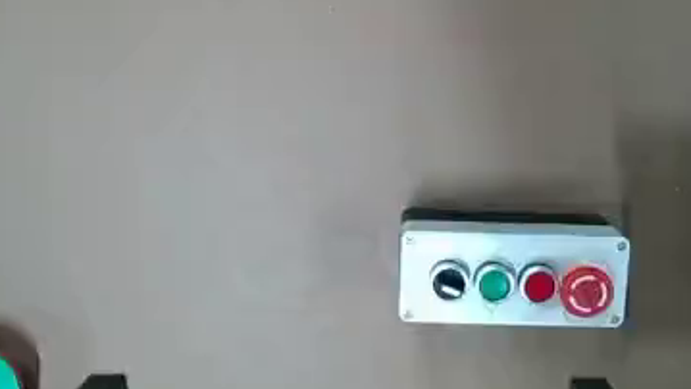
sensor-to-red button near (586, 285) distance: 21 inches.
